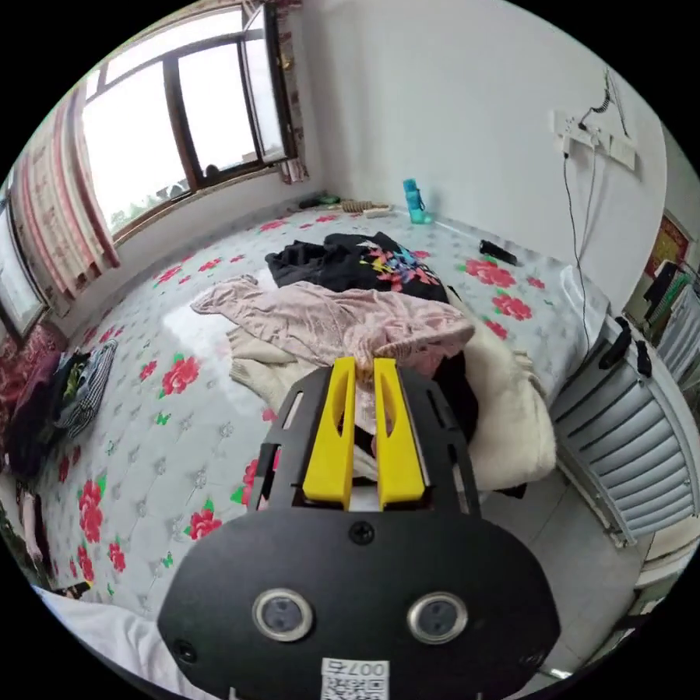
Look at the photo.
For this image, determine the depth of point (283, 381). That's 40.9 cm.
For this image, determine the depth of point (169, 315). That's 68.9 cm.
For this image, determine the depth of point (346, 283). That's 47.1 cm.
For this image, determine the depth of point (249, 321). That's 56.5 cm.
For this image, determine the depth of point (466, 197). That's 79.0 cm.
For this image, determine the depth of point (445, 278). That's 65.4 cm.
